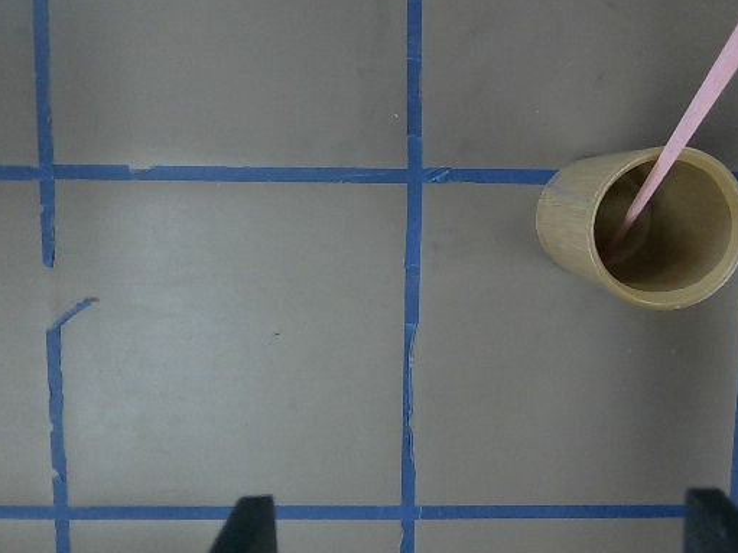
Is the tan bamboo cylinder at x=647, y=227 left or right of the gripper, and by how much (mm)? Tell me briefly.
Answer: Maybe 134 mm to the right.
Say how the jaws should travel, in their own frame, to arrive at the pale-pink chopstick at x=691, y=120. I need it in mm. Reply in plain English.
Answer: 105 mm to the right, 106 mm up and 151 mm forward in the hand's frame.
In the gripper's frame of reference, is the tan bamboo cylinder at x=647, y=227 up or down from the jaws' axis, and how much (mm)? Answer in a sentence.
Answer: It's 50 mm up.
